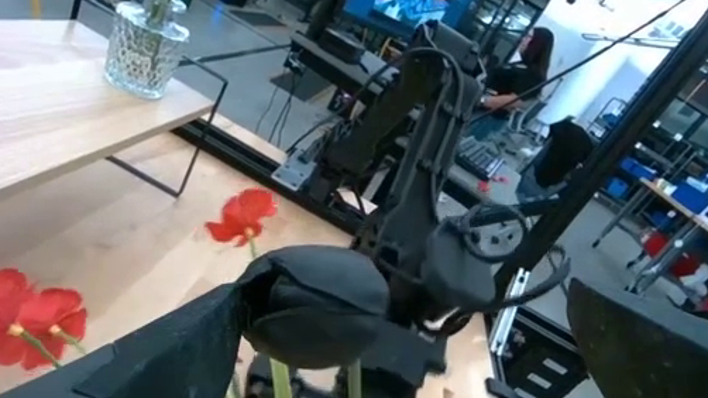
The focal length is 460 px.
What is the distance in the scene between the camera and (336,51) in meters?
1.334

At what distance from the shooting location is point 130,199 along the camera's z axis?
57.5 cm

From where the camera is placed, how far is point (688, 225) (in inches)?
150.09

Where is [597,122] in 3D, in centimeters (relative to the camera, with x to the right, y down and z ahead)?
(228.1, -71.8, 425.3)

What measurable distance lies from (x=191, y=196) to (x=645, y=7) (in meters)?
5.099

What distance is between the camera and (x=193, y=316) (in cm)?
8.6

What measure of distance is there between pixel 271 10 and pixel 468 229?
510.3 centimetres

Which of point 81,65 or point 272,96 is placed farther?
point 272,96

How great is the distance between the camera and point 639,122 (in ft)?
2.182

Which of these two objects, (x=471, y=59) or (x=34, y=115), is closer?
(x=34, y=115)

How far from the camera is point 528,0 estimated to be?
4.530 m

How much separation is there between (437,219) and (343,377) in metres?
0.188

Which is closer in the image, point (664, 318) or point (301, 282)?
point (664, 318)

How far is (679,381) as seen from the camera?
0.237ft

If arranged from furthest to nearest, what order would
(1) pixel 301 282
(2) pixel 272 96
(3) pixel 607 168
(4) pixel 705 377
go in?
(2) pixel 272 96 > (3) pixel 607 168 > (1) pixel 301 282 > (4) pixel 705 377

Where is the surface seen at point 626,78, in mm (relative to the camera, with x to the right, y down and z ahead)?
(2479, -1093, 4121)

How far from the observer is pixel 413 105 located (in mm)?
596

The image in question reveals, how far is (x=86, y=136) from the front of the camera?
14.69 inches

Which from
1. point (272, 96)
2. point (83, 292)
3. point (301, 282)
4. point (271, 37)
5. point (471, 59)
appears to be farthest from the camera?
point (271, 37)

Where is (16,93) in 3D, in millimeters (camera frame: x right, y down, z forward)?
(-274, -85, 373)

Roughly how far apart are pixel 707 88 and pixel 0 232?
5.332m

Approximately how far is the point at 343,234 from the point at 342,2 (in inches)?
28.34

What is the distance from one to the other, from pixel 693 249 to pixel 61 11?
5.158 meters
